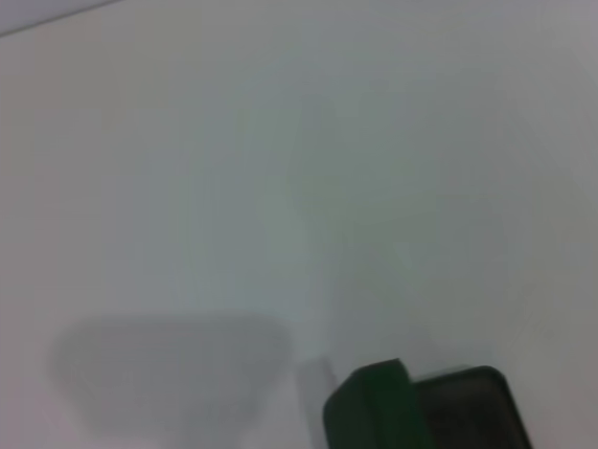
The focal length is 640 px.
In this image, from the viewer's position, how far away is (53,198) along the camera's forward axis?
340mm

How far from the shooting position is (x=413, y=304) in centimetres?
30.4

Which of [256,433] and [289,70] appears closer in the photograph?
[256,433]

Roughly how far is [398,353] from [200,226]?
0.118 meters

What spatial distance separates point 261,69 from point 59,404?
8.16 inches

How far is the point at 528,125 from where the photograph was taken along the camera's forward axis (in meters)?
0.344

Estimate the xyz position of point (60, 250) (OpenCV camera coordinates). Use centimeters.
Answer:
(-12.2, 1.3, 32.6)

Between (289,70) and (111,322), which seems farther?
(289,70)

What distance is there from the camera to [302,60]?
0.369 m

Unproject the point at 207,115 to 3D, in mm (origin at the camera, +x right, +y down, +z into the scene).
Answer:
(-51, -61, 357)

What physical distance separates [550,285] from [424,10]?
0.180 metres

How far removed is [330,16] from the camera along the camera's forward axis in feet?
1.255

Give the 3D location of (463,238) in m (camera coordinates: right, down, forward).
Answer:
(0.082, 0.007, 0.320)

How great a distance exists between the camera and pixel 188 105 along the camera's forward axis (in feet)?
1.184

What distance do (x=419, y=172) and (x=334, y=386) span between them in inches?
4.79

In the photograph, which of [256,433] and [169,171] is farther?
[169,171]

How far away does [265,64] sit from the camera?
0.369 metres

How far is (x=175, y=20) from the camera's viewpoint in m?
0.387

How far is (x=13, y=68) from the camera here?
379 mm

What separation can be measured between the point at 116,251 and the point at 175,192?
43mm

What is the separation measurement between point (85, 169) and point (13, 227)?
0.048m
